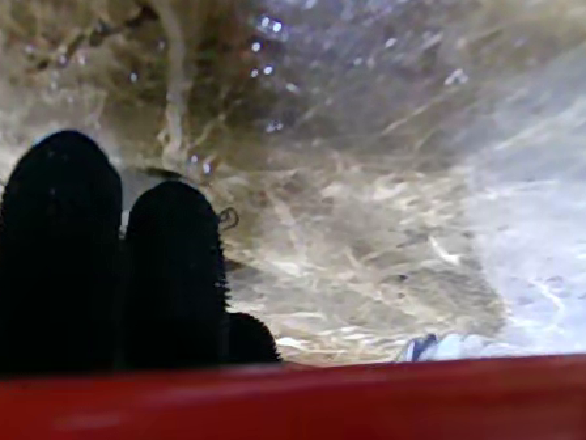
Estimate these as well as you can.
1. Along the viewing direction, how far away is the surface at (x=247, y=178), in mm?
124 mm
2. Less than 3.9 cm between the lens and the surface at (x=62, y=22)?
No
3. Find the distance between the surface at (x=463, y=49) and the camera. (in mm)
102 mm
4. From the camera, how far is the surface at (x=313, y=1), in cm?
9.0 cm
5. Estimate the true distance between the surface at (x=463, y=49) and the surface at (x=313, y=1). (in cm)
2.3 cm
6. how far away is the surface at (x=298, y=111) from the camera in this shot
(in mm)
109 mm
